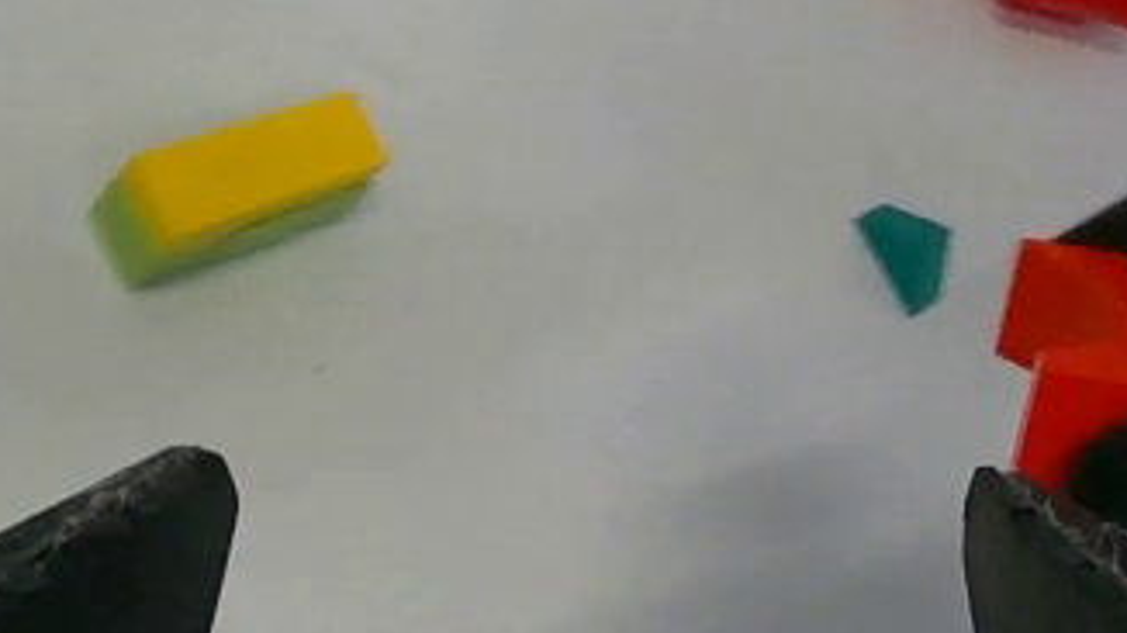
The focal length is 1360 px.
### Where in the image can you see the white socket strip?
No white socket strip in view, so I can't say.

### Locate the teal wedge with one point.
(910, 257)

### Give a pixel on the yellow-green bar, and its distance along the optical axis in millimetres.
(236, 178), 373 mm

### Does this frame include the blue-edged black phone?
no

